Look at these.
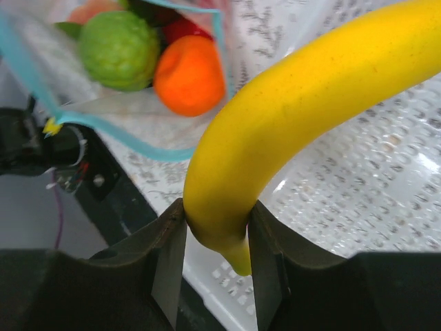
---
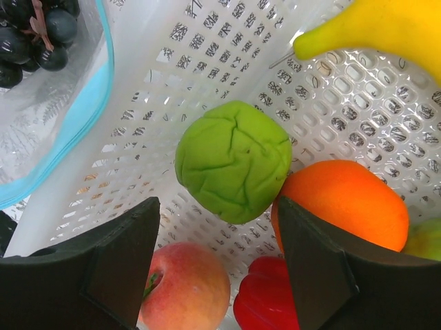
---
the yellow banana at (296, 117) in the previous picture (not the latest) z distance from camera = 97mm
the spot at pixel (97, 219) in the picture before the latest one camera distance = 451mm
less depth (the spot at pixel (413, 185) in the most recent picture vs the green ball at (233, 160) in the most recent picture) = the green ball at (233, 160) in the most recent picture
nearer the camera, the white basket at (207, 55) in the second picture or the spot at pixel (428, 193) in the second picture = the white basket at (207, 55) in the second picture
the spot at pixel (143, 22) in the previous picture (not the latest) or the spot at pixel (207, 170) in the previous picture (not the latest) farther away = the spot at pixel (143, 22) in the previous picture (not the latest)
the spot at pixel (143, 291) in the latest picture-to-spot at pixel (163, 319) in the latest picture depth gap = 57mm
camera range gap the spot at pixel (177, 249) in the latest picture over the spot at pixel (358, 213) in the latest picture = 67mm
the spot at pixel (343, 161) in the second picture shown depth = 155mm
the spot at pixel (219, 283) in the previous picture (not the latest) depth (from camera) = 350mm
